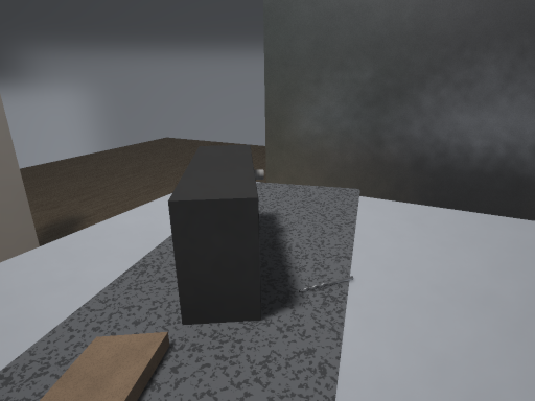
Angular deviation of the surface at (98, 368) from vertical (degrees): 78
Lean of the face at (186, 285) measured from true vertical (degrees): 0
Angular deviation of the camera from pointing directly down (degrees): 70
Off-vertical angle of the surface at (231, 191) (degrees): 90
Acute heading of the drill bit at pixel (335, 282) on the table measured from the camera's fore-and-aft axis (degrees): 68
